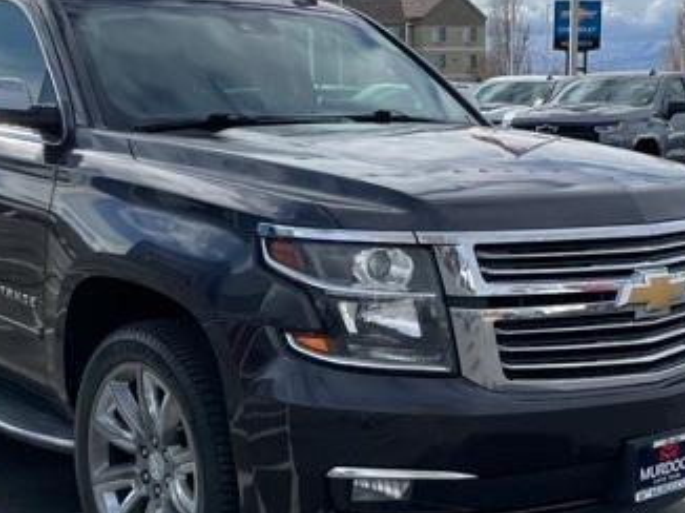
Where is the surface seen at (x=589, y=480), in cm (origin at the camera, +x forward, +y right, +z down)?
(336, 66, 60)

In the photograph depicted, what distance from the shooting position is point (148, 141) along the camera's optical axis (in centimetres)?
399

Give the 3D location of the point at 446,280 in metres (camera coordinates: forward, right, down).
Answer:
(3.25, 0.27, 0.06)

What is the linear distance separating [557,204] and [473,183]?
24 centimetres

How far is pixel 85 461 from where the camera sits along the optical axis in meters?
4.01

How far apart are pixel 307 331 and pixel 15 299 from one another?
1.58 metres

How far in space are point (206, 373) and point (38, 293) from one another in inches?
39.1

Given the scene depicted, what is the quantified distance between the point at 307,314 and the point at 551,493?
81cm

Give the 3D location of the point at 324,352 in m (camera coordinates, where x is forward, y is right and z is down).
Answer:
(3.22, -0.05, 0.24)

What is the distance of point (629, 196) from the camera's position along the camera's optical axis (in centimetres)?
357

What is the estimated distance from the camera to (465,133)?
4518 mm

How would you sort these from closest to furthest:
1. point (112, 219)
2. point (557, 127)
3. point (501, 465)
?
1. point (501, 465)
2. point (112, 219)
3. point (557, 127)

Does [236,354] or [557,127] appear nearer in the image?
[236,354]

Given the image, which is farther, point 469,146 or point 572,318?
point 469,146

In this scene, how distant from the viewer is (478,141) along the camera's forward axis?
429cm

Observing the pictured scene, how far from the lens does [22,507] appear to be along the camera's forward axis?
4823 mm

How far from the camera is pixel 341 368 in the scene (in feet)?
10.5

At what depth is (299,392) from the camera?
10.4 feet

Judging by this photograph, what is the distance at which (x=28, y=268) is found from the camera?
428 centimetres

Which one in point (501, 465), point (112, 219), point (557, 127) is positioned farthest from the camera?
point (557, 127)

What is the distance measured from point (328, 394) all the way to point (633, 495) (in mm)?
917

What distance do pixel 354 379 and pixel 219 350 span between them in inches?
16.4

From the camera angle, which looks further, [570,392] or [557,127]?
[557,127]
